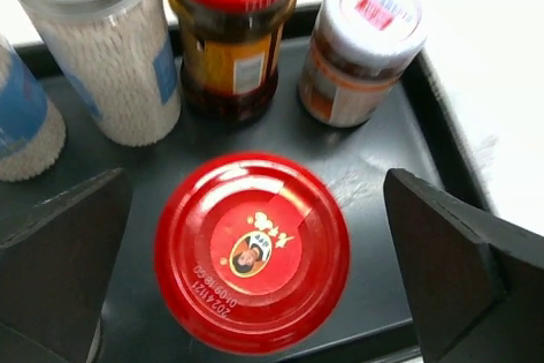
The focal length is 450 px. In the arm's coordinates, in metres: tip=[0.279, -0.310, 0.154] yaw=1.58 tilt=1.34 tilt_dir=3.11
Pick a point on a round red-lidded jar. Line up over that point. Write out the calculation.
Round red-lidded jar: at (251, 256)
Where the gripper would land: (253, 185)
Offset right in the picture ≈ 0.000 m
Offset up in the picture ≈ -0.023 m
Picture right, in the arm's axes = (cos(yaw), sin(yaw)) = (cos(1.58), sin(1.58)) = (-0.009, 1.000)
Picture up, in the arm's axes = (-sin(yaw), cos(yaw)) = (-1.000, -0.009)
Move = offset right × picture right + offset up × picture up = 0.000 × (-0.009, 1.000) + (-0.023) × (-1.000, -0.009) = (0.023, 0.000) m
Target = tip + move = (0.279, -0.310) + (0.023, 0.000) = (0.302, -0.310) m
Distance to move = √(0.023² + 0.000²) = 0.023 m
Already lined up (within 0.02 m)? 0.023 ≥ 0.02, so no
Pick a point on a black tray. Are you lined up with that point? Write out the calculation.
Black tray: at (148, 360)
Where the gripper would land: (253, 185)
Offset right in the picture ≈ -0.045 m
Offset up in the picture ≈ -0.057 m
Picture right, in the arm's axes = (cos(yaw), sin(yaw)) = (cos(1.58), sin(1.58)) = (-0.009, 1.000)
Picture up, in the arm's axes = (-sin(yaw), cos(yaw)) = (-1.000, -0.009)
Move = offset right × picture right + offset up × picture up = -0.045 × (-0.009, 1.000) + (-0.057) × (-1.000, -0.009) = (0.057, -0.044) m
Target = tip + move = (0.279, -0.310) + (0.057, -0.044) = (0.336, -0.354) m
Distance to move = √(0.057² + (-0.044)²) = 0.072 m
Lined up (within 0.02 m)? 0.072 ≥ 0.02, so no
